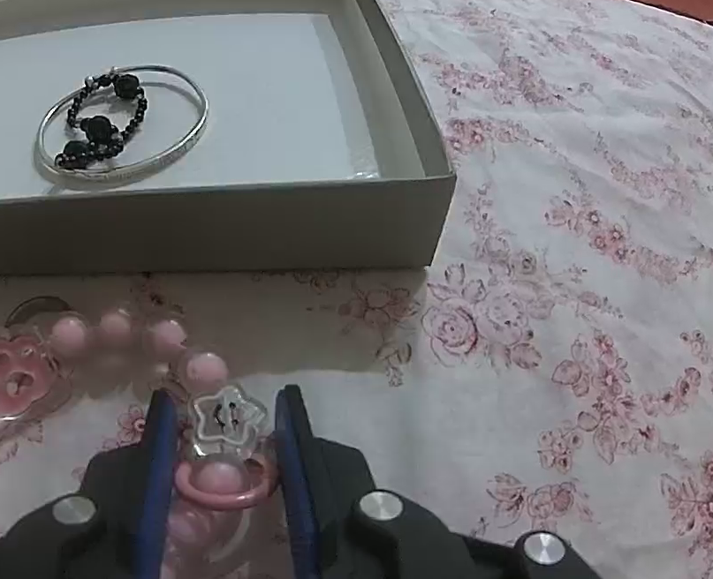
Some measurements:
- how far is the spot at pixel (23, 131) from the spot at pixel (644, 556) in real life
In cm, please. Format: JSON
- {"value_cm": 26.3}
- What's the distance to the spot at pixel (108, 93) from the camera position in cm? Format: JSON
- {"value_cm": 20.6}
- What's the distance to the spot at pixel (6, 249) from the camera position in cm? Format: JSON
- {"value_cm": 13.1}
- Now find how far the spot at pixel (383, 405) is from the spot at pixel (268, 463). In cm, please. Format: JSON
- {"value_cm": 3.8}
